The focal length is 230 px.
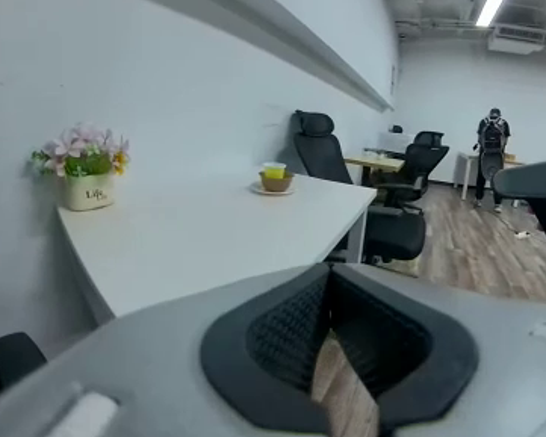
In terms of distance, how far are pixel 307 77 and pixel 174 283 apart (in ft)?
4.63

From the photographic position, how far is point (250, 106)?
98.1 cm

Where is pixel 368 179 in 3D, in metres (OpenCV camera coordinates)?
(0.859, -0.335, 1.931)

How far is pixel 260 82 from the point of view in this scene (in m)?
0.98

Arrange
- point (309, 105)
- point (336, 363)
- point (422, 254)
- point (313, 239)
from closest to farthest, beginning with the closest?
point (313, 239) < point (336, 363) < point (309, 105) < point (422, 254)

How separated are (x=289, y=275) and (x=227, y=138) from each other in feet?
3.05

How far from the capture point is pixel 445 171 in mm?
3637

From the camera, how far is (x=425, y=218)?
2375 millimetres

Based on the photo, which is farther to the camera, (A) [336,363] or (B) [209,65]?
(A) [336,363]

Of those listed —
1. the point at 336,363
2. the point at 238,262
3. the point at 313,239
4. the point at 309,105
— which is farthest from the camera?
the point at 309,105

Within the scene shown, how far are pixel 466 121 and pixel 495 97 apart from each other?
0.83 metres

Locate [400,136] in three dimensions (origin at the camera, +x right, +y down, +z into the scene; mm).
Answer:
(1675, -1036, 2568)

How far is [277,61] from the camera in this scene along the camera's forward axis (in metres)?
1.01

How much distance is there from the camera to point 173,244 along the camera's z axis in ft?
1.39

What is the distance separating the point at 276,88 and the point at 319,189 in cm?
67.4

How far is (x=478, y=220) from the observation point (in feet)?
7.33

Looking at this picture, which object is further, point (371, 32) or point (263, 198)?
point (371, 32)

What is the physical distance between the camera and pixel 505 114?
104.53 inches

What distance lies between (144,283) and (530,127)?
575.0 centimetres

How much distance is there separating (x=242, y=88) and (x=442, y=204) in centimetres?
322.5

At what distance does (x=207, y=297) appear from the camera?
0.09 m

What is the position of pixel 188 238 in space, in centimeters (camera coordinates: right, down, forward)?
(-16.1, 4.1, 45.1)

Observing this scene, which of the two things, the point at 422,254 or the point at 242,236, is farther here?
the point at 422,254
